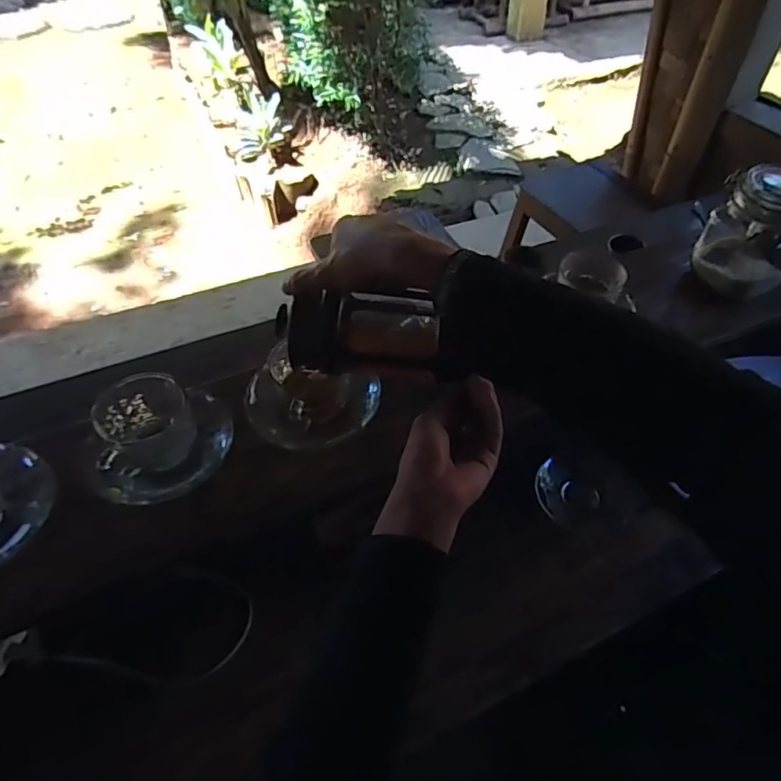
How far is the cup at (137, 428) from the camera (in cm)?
52.7
